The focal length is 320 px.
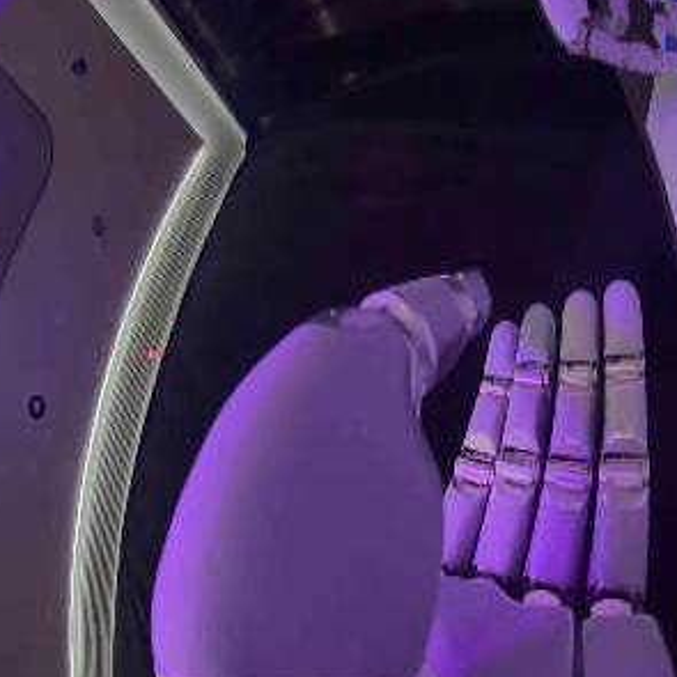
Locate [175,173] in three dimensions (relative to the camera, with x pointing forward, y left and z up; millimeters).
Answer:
(1503, 874, 700)

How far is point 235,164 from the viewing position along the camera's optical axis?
1625 mm

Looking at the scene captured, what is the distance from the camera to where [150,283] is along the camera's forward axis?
54.41 inches

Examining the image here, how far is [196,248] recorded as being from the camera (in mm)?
1493

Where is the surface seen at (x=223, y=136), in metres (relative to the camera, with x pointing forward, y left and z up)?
(1.608, 0.664, 0.899)

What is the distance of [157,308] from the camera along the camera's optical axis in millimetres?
1382

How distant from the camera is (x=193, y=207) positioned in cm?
150.9

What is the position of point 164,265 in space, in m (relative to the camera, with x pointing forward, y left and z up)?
(1.417, 0.848, 0.297)

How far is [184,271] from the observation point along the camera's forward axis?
1.46 metres

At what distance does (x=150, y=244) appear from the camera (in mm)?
1424

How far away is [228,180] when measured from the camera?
1.60 metres

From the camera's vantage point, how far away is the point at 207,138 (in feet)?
5.15
